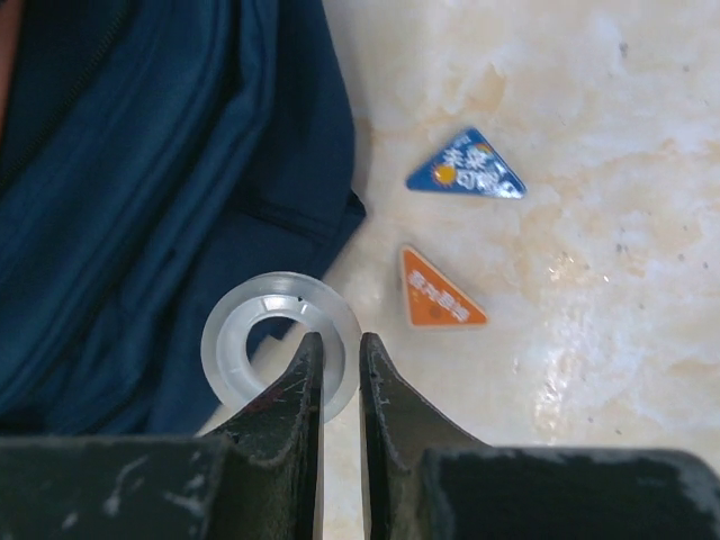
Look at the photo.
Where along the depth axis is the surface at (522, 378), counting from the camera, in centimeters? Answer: About 22 centimeters.
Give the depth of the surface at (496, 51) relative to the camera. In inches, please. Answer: About 8 inches.
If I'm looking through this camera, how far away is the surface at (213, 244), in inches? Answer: About 7 inches.
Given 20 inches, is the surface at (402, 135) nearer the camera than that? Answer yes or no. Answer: Yes.
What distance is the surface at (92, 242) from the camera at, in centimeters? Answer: About 16 centimeters.
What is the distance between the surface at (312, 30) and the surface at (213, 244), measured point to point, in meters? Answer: About 0.09 meters.
